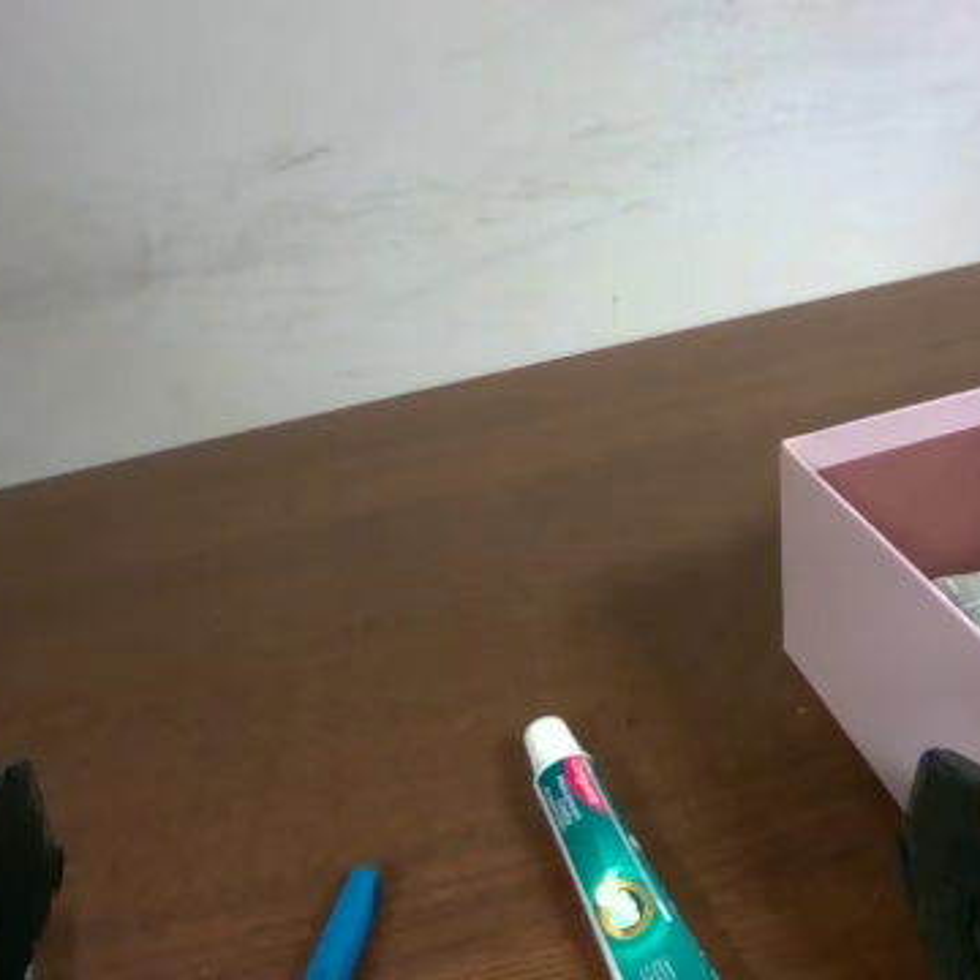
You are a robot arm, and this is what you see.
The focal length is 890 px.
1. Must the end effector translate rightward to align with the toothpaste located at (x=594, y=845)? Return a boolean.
true
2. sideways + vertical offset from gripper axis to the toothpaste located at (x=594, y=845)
3.3 cm to the right / 13.5 cm down
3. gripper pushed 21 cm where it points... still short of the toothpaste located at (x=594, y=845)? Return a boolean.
false
